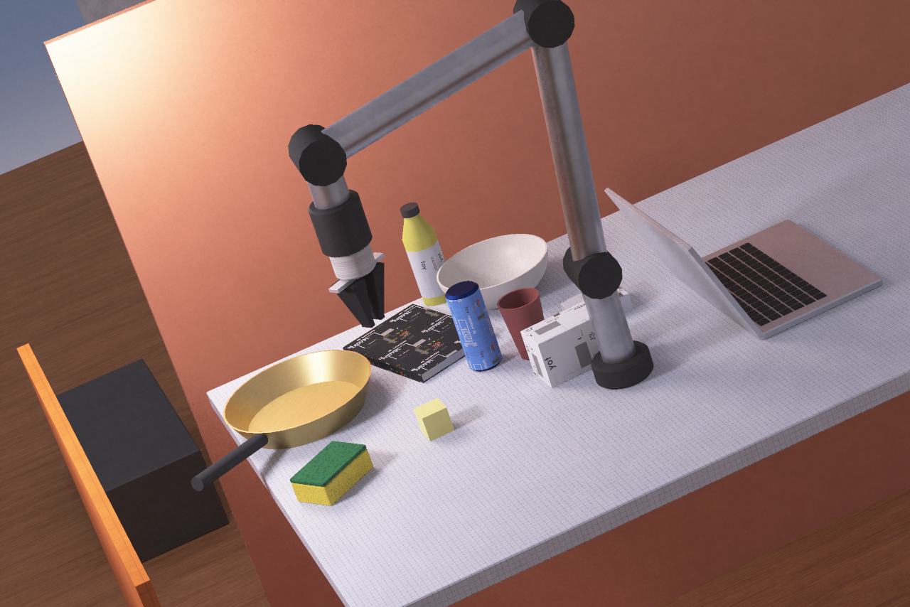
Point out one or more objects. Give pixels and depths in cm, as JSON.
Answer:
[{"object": "sponge", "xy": [331, 473], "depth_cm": 349.5}, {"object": "laptop", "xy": [761, 273], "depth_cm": 370.5}]

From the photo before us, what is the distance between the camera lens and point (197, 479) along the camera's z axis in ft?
11.576

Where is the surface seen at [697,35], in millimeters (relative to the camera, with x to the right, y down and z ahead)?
(430, -477, 4342)

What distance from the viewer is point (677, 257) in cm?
361.0

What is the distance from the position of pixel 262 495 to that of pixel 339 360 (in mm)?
601

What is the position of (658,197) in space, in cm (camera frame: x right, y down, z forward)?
(34.1, -17.8, 409.3)

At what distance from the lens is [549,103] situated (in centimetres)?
337.5

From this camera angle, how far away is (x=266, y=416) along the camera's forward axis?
3798mm

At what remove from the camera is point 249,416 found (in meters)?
3.806

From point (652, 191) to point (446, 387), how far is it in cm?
85.9

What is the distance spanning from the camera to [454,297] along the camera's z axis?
3667mm

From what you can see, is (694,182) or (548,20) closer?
(548,20)

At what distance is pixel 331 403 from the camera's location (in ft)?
12.374

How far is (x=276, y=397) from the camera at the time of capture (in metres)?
3.846

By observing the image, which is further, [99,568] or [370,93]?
[99,568]

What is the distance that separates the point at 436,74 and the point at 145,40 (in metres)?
0.860

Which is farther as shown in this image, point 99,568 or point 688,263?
point 99,568

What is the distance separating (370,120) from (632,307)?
0.642 meters
